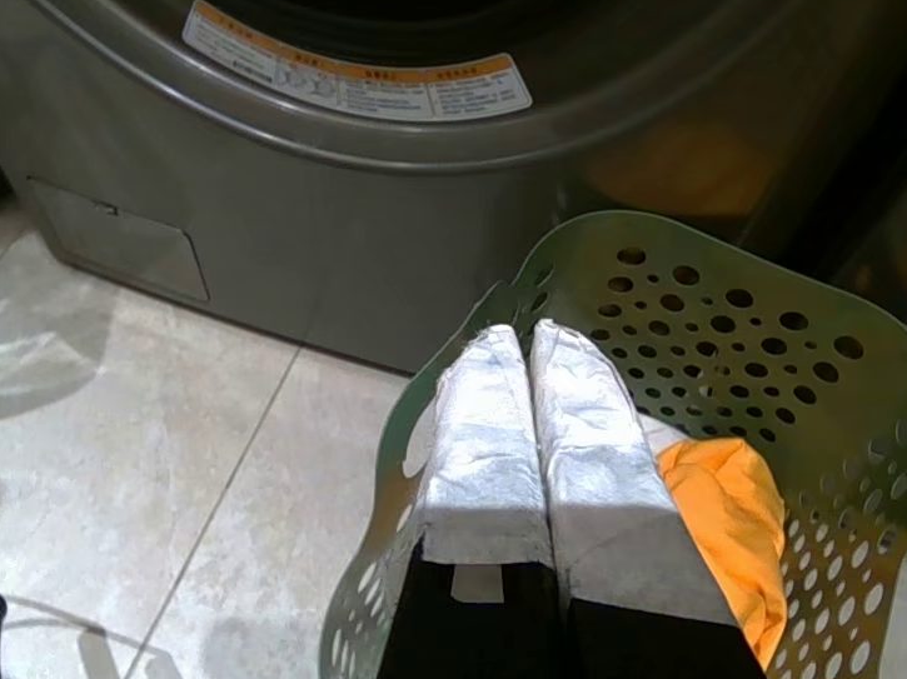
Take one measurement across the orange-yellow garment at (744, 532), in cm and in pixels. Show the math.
Actual size: about 13.9 cm
Edge pixels: (699, 441), (786, 615)
Size in pixels = sqrt((786 - 699)^2 + (615 - 441)^2) = 195 px
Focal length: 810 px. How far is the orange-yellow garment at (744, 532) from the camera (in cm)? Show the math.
Depth = focal length * actual size / size in pixels = 810 * 13.9 / 195 = 57.7 cm
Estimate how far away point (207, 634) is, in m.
0.671
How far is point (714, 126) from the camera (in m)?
0.464
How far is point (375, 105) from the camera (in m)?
0.540
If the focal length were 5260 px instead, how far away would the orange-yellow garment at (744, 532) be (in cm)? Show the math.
Depth = focal length * actual size / size in pixels = 5260 * 13.9 / 195 = 374.9 cm
